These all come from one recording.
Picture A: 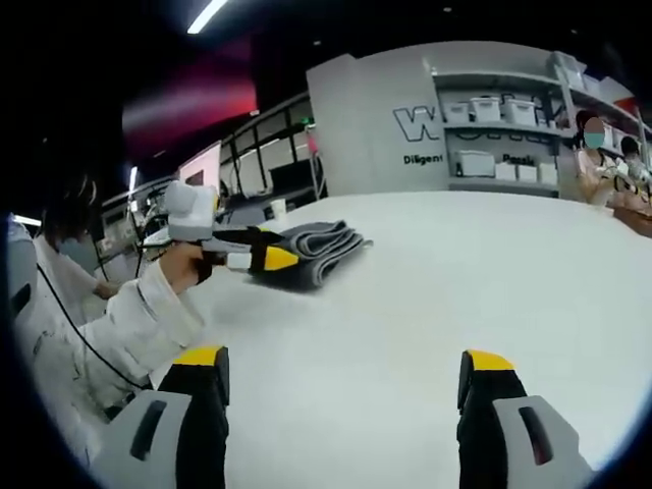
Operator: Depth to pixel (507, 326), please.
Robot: ~17.5 centimetres
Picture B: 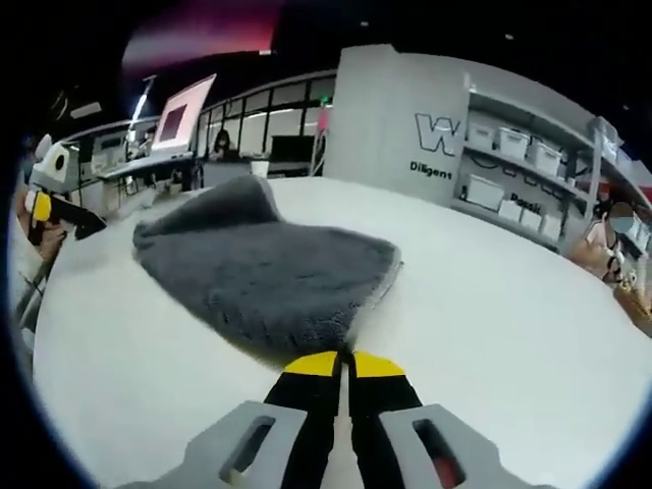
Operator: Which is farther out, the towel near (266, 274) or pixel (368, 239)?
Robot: Pixel (368, 239)
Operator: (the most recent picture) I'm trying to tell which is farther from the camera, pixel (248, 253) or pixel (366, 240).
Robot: Pixel (366, 240)
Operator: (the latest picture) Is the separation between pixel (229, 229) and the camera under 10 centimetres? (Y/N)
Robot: N
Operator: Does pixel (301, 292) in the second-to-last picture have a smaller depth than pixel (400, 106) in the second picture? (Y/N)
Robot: Y
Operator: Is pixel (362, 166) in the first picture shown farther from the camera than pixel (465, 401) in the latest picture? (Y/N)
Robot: Y
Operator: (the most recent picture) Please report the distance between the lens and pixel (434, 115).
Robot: ~198.9 centimetres
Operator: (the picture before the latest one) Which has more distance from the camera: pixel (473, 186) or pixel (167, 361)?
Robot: Pixel (473, 186)
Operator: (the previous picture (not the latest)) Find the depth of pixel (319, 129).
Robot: ~269.4 centimetres
